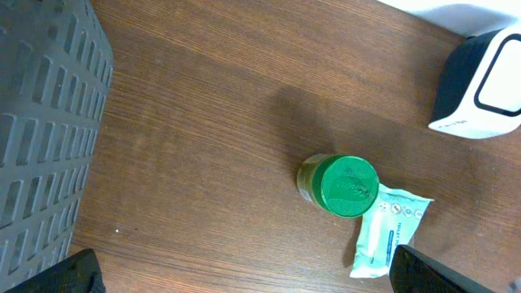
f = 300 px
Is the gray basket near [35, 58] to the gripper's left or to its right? left
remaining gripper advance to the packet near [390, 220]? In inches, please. 9.4 inches
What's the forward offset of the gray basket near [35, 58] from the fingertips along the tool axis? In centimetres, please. 9.7 centimetres
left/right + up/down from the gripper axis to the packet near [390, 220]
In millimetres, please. right 187 millimetres and down 169 millimetres
